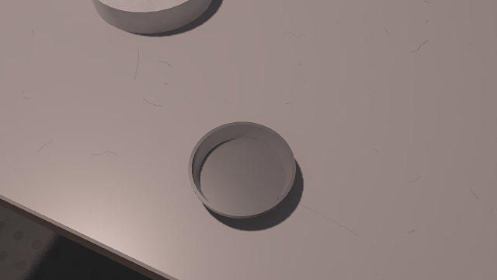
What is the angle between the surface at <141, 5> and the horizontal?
0°
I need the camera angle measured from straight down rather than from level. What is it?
33°
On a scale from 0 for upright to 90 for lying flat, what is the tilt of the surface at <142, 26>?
0°
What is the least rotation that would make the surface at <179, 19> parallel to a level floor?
90°
